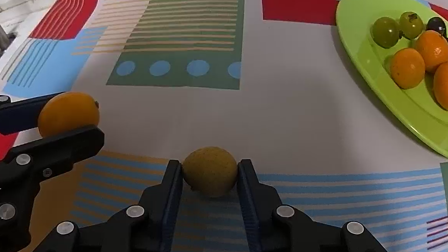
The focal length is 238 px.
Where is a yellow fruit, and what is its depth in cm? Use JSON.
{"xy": [210, 171], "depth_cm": 10.8}
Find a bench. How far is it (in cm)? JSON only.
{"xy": [283, 115], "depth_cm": 14.6}
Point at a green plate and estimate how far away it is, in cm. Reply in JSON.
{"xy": [360, 18], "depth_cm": 17.6}
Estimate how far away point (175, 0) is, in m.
0.237
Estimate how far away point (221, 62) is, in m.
0.178
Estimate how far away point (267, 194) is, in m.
0.089
